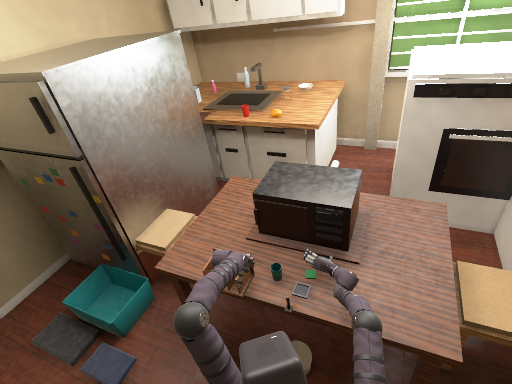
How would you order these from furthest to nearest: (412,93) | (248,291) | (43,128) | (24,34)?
1. (24,34)
2. (412,93)
3. (43,128)
4. (248,291)

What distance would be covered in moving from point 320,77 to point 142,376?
376.7 cm

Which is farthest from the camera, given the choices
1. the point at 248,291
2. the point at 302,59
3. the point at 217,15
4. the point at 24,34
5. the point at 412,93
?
the point at 302,59

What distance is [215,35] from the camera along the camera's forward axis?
13.773 ft

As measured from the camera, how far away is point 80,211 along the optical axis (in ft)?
7.638

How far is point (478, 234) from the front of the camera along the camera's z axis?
2.648 metres

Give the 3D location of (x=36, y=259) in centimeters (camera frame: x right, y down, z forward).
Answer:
(-206.7, 63.6, 278.5)

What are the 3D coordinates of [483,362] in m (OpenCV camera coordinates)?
(1.407, 1.055, 1.829)

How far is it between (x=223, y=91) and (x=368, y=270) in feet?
10.675

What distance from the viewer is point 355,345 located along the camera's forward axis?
966 millimetres

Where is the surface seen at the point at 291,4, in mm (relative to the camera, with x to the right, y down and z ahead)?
(372, -1962, 3095)

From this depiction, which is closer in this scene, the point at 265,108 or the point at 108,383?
the point at 108,383

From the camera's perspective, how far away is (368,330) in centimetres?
96.8

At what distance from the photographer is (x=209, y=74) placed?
459.6 centimetres

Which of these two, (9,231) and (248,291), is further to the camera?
(9,231)

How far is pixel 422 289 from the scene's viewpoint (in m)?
1.462

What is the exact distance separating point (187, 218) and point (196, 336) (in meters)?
1.796

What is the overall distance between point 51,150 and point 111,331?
1409mm

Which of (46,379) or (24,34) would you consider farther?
(24,34)

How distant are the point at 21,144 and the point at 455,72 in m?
3.129

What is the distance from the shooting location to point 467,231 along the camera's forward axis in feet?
8.836

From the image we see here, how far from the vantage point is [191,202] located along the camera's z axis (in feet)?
9.975

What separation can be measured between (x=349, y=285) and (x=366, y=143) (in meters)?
3.149
